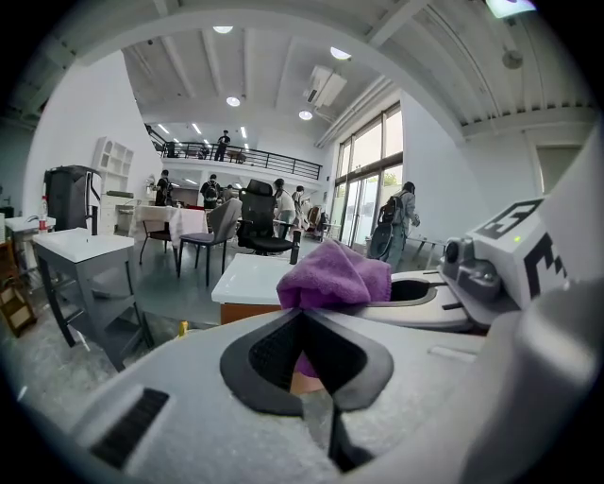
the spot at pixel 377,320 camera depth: 7.4 cm
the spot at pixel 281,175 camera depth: 569.6 cm
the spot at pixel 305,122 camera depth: 511.8 cm
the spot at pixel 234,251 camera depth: 232.4 cm
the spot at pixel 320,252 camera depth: 11.9 cm
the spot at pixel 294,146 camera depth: 556.8 cm
